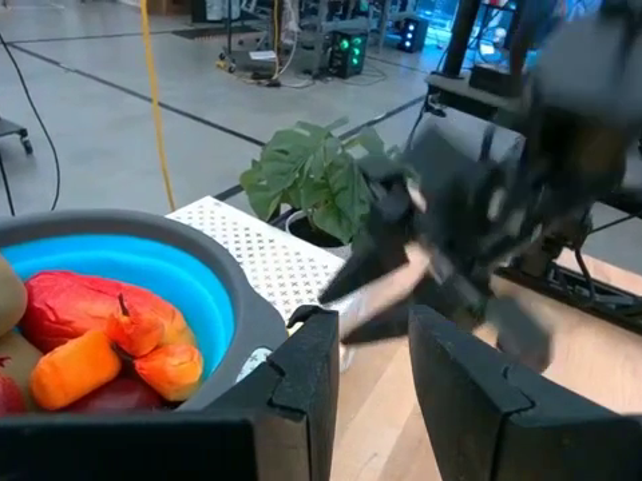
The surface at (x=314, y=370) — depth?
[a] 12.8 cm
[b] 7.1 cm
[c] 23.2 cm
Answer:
b
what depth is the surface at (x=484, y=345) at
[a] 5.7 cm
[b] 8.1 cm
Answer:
b
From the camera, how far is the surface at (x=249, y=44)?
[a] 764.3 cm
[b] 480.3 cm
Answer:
b
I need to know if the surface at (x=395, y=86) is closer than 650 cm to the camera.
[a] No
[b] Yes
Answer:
b
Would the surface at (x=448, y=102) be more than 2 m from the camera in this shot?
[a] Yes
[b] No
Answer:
b
